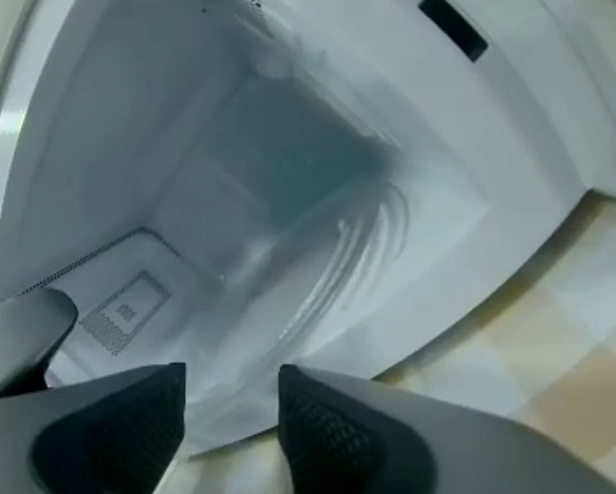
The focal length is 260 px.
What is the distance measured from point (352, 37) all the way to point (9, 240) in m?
0.225

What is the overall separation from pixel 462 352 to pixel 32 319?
0.185m

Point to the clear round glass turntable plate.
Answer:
(335, 254)

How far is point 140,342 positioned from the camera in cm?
25.1

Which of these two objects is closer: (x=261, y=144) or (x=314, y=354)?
(x=314, y=354)

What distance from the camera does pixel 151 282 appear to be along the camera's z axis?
322 millimetres

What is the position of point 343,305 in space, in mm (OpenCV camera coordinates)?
(17, 26, 121)

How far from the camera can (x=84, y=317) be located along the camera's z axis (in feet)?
0.691

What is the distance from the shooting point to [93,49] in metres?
0.082

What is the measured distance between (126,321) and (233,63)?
31.9cm

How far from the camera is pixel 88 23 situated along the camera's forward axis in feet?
0.222

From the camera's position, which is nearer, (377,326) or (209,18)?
(377,326)

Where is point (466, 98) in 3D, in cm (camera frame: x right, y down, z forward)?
(5.2, -4.5, 7.5)

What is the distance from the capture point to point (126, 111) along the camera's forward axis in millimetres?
148

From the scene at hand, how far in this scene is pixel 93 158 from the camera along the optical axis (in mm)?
149

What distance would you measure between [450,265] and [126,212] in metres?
0.339

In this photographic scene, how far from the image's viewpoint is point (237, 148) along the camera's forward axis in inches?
12.43

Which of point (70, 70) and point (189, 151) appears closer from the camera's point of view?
point (70, 70)
